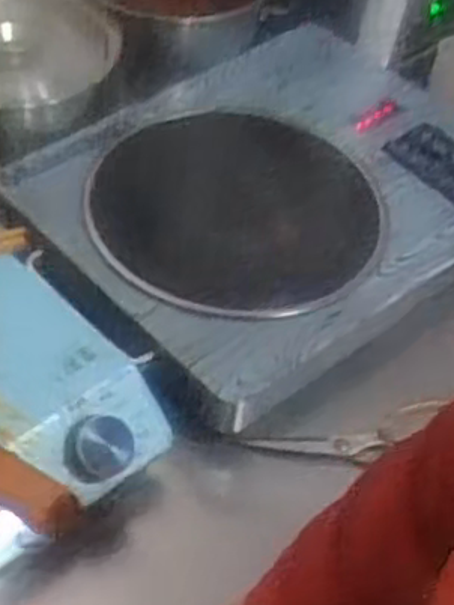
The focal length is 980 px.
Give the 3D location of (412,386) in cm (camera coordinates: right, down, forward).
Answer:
(15.0, 7.0, 82.1)

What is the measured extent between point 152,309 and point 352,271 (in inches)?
6.07

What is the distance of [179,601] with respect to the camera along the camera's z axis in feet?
2.19

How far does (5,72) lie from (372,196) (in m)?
0.30

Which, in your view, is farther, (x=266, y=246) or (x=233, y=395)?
(x=266, y=246)

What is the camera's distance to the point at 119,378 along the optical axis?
2.123ft

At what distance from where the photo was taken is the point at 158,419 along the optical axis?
64.7cm

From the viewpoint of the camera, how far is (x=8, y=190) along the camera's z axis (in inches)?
29.57

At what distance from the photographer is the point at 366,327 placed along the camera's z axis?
714mm

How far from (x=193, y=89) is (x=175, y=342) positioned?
25.5cm

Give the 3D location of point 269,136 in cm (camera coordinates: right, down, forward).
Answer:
(3.2, -12.7, 80.9)

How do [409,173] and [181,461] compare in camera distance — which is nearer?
[181,461]

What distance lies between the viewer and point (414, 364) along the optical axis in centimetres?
81.3

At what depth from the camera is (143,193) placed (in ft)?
2.54

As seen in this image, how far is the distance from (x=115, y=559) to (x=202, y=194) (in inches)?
11.29

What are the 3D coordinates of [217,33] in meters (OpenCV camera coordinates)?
(-0.010, -0.211, 0.840)

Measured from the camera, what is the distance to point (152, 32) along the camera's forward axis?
32.36 inches

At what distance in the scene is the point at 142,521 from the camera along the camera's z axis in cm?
67.1

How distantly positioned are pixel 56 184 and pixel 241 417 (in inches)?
9.59

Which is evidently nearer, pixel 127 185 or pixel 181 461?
pixel 181 461

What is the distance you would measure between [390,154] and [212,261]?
0.17 metres
